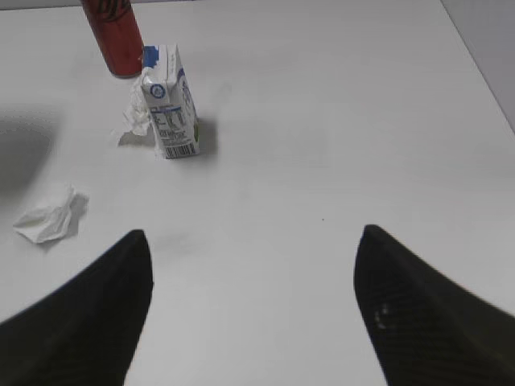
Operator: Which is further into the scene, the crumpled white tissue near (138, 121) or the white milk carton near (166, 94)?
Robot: The crumpled white tissue.
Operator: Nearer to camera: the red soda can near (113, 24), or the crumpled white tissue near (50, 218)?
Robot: The crumpled white tissue.
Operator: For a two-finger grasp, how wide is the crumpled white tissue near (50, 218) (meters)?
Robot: 0.038 meters.
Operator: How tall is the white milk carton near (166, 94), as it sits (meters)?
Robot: 0.102 meters.
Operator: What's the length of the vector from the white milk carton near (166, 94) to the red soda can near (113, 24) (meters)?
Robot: 0.171 meters.
